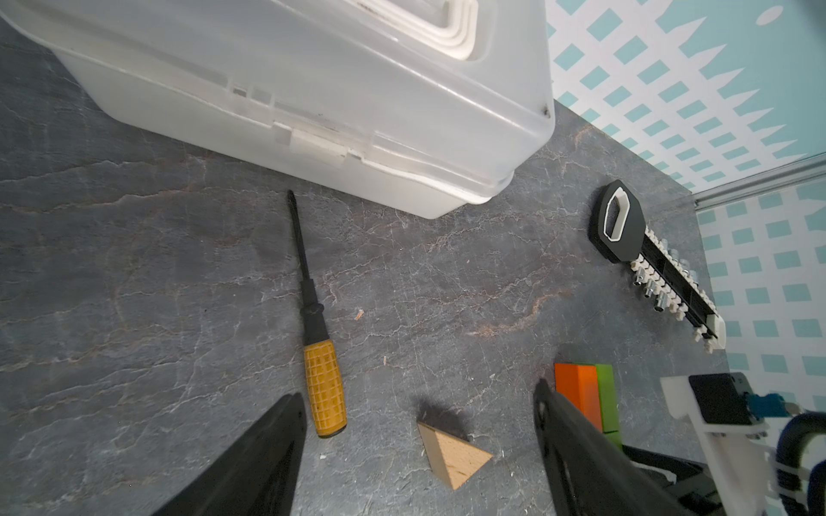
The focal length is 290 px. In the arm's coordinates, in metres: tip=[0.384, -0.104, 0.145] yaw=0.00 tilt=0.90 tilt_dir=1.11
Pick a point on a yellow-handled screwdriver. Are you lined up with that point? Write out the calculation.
Yellow-handled screwdriver: at (324, 388)
Spot straight below the gripper: (334, 383)
Offset right in the picture ≈ -0.006 m
Offset up in the picture ≈ -0.002 m
Picture right, in the arm's axes = (cos(yaw), sin(yaw)) = (cos(0.00), sin(0.00)) = (1.000, 0.000)
Picture up, in the arm's axes = (-sin(yaw), cos(yaw)) = (0.000, 1.000)
Move = offset right * picture right + offset up * picture up = -0.006 * (1.000, 0.000) + (-0.002) * (0.000, 1.000) = (-0.006, -0.002) m
Goal = tip + move = (0.384, -0.104) + (-0.006, -0.002) = (0.378, -0.106) m
Distance to move = sqrt((-0.006)^2 + (-0.002)^2) = 0.006 m
Lined up (within 0.02 m)? 0.006 < 0.02, so yes
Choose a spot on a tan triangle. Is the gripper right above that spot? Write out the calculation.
Tan triangle: at (451, 456)
Spot straight below the gripper: (334, 383)
Offset right in the picture ≈ 0.086 m
Offset up in the picture ≈ -0.049 m
Picture right, in the arm's axes = (cos(yaw), sin(yaw)) = (cos(0.00), sin(0.00)) = (1.000, 0.000)
Picture up, in the arm's axes = (-sin(yaw), cos(yaw)) = (0.000, 1.000)
Move = offset right * picture right + offset up * picture up = 0.086 * (1.000, 0.000) + (-0.049) * (0.000, 1.000) = (0.086, -0.049) m
Goal = tip + move = (0.384, -0.104) + (0.086, -0.049) = (0.470, -0.153) m
Distance to move = sqrt(0.086^2 + (-0.049)^2) = 0.099 m
Lined up (within 0.02 m)? 0.099 >= 0.02, so no
